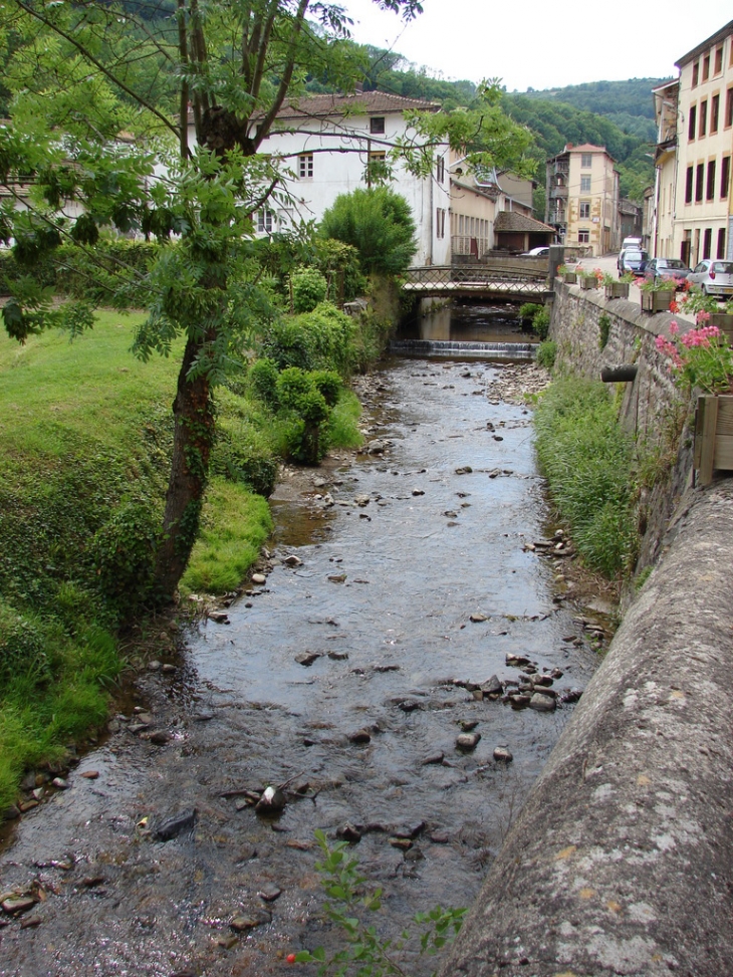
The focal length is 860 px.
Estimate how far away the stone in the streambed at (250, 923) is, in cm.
462.1
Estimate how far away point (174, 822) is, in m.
5.434
